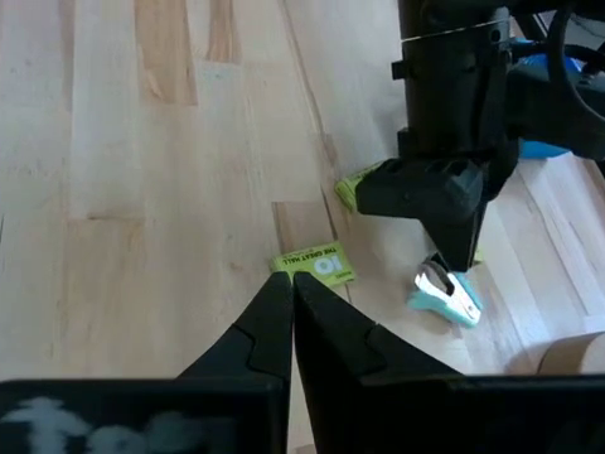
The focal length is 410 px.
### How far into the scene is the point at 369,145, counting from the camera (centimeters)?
Roughly 35.9 centimeters.

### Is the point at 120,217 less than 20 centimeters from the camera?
Nope

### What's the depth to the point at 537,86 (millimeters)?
Roughly 236 millimeters.

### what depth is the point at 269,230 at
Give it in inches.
Looks like 11.2 inches.

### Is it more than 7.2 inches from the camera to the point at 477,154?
Yep

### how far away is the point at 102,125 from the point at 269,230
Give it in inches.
Roughly 5.2 inches.

